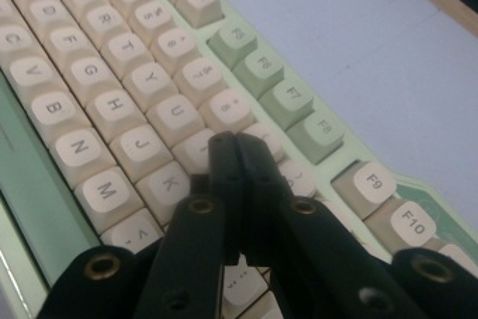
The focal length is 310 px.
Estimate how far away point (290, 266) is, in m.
0.064
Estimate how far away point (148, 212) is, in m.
0.102
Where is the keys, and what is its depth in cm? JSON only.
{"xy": [193, 151], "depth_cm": 11.3}
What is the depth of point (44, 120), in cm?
10.7
